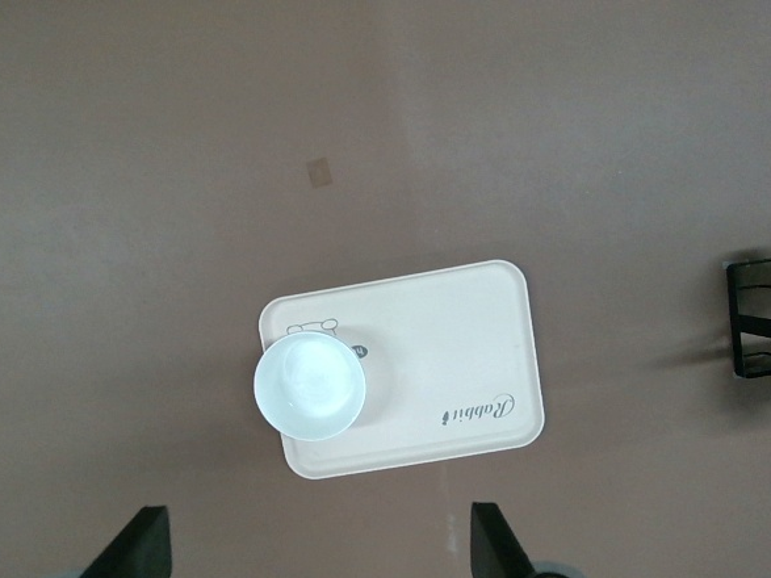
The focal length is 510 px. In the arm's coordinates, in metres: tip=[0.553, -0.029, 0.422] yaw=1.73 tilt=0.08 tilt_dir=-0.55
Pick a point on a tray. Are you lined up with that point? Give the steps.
Tray: pixel (456, 355)
Going straight down, the gripper lands at: (364, 320)
Error right in the picture ≈ 0.105 m
Error up in the picture ≈ -0.041 m
Picture right, in the arm's axes = (cos(yaw), sin(yaw)) = (cos(1.73), sin(1.73)) = (-0.159, 0.987)
Picture up, in the arm's axes = (-sin(yaw), cos(yaw)) = (-0.987, -0.159)
Move = error right * picture right + error up * picture up = 0.105 * (-0.159, 0.987) + (-0.041) * (-0.987, -0.159) = (0.024, 0.110) m
New position = tip + move = (0.553, -0.029) + (0.024, 0.110) = (0.577, 0.081) m
Distance to move = sqrt(0.024^2 + 0.110^2) = 0.113 m
Lined up (within 0.02 m)? 0.113 >= 0.02, so no
